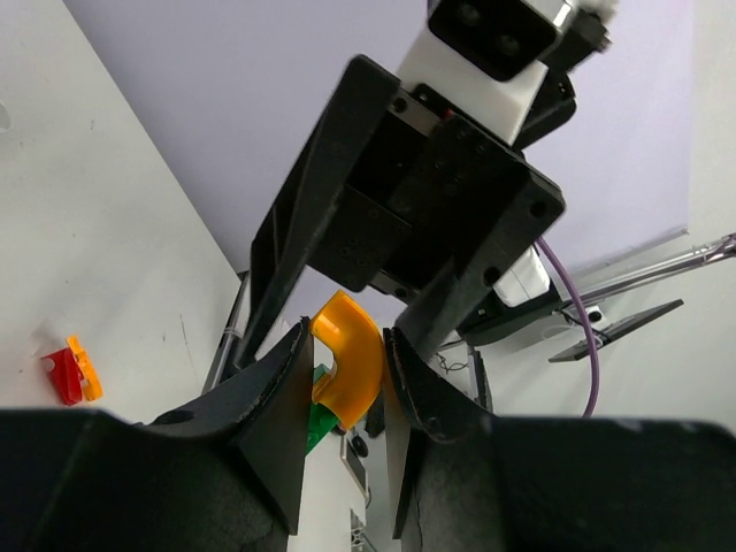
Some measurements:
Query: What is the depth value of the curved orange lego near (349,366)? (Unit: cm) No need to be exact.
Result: Looks like 14cm.
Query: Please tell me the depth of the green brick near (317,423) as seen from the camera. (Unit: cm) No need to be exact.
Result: That's 14cm.
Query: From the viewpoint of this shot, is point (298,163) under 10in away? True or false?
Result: True.
